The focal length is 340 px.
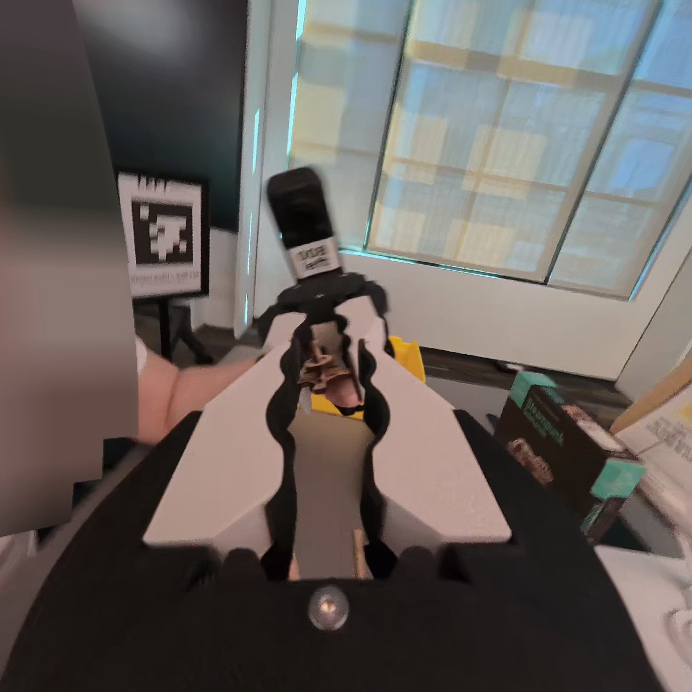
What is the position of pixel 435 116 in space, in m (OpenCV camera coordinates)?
(0.643, -1.655, 2.648)

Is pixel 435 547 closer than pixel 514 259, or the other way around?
pixel 435 547

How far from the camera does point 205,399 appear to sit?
1.402 feet

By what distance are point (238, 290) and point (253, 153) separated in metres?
0.978

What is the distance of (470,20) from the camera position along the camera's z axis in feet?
8.092

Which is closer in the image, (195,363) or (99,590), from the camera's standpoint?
(99,590)

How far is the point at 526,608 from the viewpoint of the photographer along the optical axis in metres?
0.051

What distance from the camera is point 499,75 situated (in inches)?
100.75

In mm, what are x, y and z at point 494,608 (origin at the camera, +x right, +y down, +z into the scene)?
(22, 39, 48)

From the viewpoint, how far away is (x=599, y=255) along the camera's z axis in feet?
9.552

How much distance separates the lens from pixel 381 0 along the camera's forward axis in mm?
2443

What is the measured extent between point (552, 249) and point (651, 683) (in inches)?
133.88

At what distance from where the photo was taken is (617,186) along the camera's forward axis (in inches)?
108.38

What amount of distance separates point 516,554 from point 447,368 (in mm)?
2913

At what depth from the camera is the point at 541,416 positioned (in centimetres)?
41.4

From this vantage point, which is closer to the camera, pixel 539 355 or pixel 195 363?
pixel 195 363

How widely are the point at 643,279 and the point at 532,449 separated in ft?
11.001

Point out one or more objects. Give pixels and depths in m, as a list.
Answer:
- wooden assembly (317,366): 0.170 m
